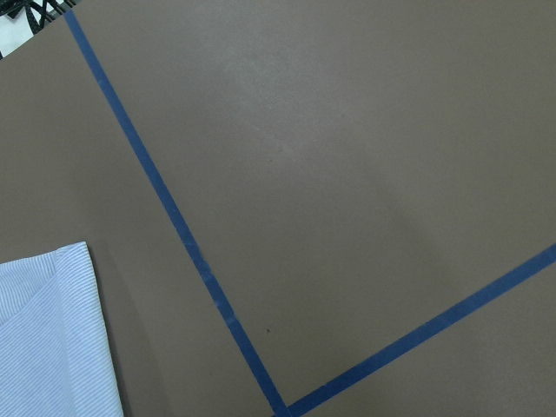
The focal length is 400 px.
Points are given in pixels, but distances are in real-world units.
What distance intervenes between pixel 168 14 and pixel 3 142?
19.1 cm

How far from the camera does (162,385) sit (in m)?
0.308

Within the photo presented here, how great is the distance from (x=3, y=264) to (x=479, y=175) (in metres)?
0.395

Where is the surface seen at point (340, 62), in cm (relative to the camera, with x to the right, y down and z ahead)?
(4.9, -11.6, 32.3)

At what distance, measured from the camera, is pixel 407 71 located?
31.2cm

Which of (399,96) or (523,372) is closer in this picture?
(523,372)

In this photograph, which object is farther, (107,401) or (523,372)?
(107,401)

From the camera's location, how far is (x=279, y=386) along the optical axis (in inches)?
11.55

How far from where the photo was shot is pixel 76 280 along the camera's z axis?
0.318 m

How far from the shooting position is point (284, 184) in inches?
12.43

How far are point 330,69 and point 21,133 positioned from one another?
11.16 inches

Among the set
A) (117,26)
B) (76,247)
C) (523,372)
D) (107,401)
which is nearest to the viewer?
(523,372)

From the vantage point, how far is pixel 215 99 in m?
0.337

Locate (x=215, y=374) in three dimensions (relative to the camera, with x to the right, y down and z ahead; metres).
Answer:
(-0.048, 0.126, 0.303)

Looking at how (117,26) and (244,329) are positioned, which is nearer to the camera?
(244,329)

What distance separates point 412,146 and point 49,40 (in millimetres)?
342

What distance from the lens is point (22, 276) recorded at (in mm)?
342

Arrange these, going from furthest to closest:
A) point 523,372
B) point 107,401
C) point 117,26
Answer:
1. point 117,26
2. point 107,401
3. point 523,372

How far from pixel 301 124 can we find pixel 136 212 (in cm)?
15.4

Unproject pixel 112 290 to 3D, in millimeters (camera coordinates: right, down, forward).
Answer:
(-136, 68, 328)

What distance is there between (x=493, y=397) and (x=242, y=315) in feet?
0.593

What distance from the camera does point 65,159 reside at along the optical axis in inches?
13.92

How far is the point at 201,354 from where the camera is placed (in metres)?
0.307
